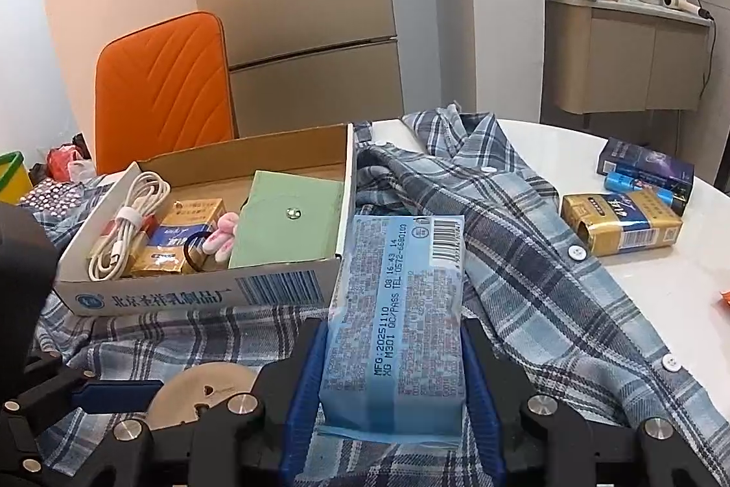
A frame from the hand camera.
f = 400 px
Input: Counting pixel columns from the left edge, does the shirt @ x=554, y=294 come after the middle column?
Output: Yes
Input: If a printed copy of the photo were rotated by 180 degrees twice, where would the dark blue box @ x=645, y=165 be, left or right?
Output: Right
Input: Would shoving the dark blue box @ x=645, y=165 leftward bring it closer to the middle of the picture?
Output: Yes
